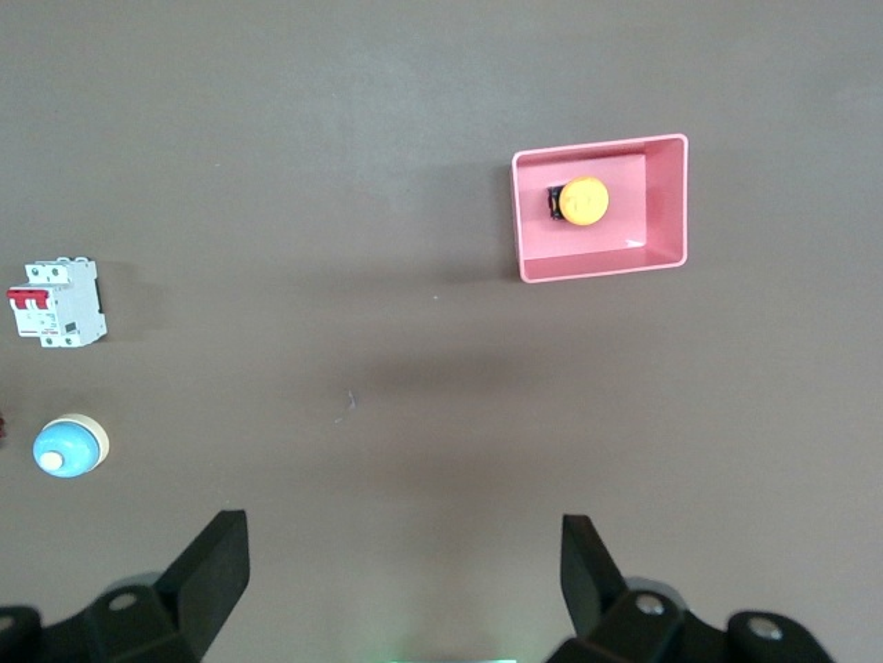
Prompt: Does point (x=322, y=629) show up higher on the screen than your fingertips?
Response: no

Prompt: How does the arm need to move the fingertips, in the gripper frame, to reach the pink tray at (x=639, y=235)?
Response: right: 20.4 cm, up: 11.3 cm, forward: 37.0 cm

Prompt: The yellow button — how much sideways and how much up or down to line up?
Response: right: 12.6 cm, up: 13.6 cm

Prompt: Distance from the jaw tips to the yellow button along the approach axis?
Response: about 28.2 cm

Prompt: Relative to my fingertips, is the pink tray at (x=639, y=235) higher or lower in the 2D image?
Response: higher

